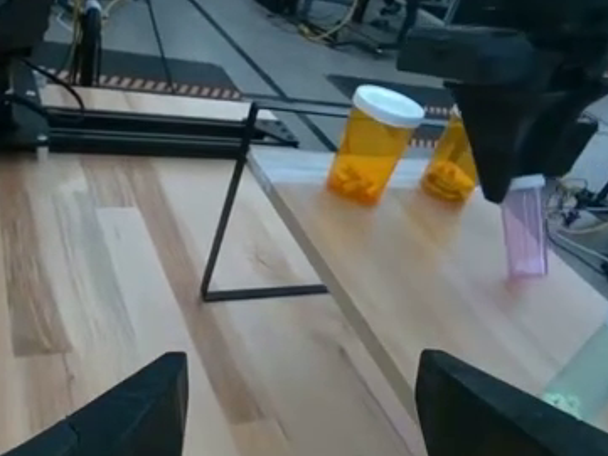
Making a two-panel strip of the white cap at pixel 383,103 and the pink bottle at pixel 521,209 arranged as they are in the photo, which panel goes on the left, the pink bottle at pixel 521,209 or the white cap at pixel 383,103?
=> the white cap
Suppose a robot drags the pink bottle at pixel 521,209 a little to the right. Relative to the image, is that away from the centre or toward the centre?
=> away from the centre
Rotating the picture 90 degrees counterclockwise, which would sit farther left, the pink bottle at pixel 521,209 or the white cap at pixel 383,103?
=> the white cap
